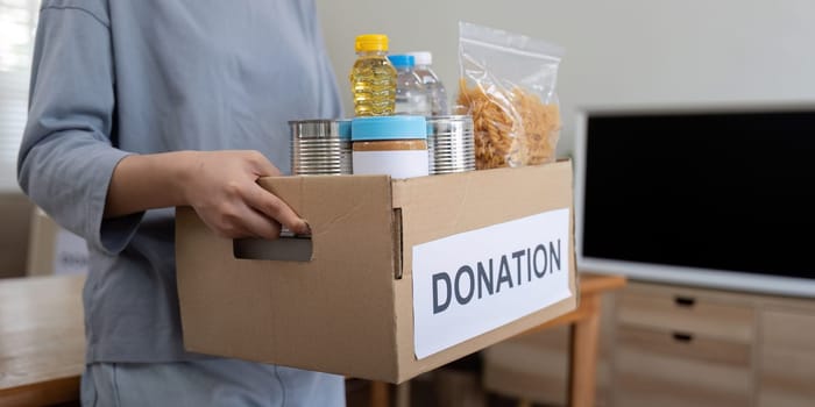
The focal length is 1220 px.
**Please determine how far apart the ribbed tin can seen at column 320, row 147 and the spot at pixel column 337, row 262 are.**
0.14 meters.

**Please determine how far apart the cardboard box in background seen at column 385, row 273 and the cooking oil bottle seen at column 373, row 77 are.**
0.30 meters.

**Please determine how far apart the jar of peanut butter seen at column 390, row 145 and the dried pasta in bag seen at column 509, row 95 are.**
0.31 meters.

